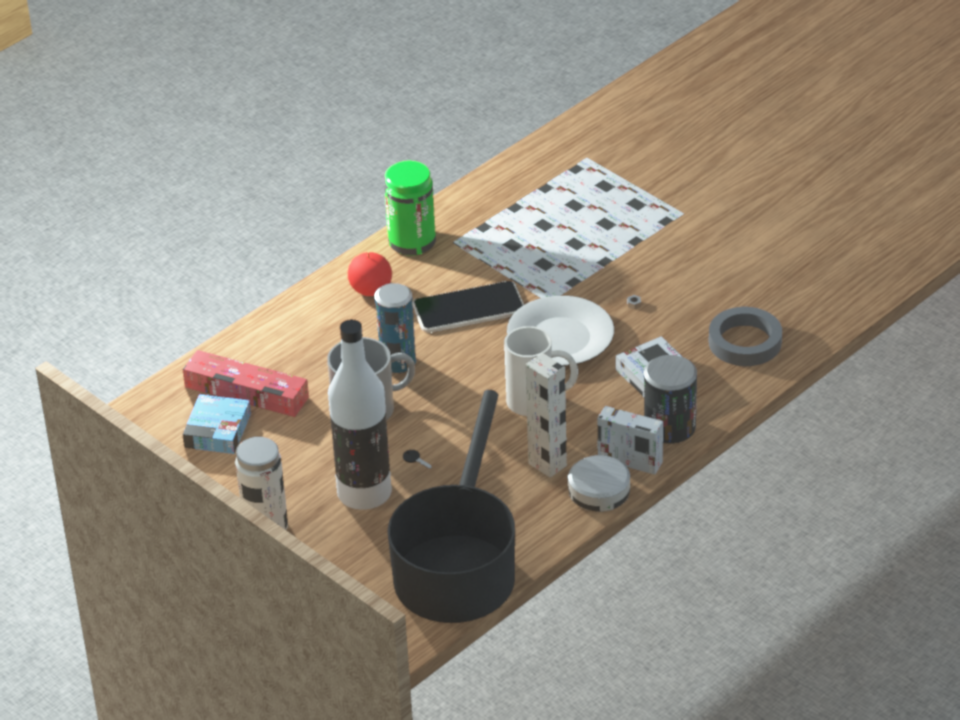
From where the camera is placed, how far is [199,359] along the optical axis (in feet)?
13.81

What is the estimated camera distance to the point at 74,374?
17.087 feet

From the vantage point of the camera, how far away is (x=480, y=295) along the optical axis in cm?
434.2

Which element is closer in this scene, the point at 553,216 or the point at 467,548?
the point at 467,548

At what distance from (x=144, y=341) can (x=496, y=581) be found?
161.3 cm

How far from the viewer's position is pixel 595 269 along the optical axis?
14.411ft

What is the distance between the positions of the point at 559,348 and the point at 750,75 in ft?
2.48

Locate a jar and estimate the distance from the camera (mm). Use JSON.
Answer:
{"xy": [410, 208], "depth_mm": 4365}

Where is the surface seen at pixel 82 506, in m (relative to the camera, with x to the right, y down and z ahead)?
(-0.575, 0.212, 4.185)

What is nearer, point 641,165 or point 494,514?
point 494,514

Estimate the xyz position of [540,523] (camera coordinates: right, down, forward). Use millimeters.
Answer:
(83, 225, 3980)

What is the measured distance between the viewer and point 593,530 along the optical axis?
3.97 metres

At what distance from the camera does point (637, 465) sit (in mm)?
4049

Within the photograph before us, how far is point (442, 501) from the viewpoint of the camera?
392.1 centimetres

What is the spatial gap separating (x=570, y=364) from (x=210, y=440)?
1.712 ft

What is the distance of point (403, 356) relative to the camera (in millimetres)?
4131

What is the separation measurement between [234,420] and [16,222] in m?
1.57

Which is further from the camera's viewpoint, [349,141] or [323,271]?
[349,141]
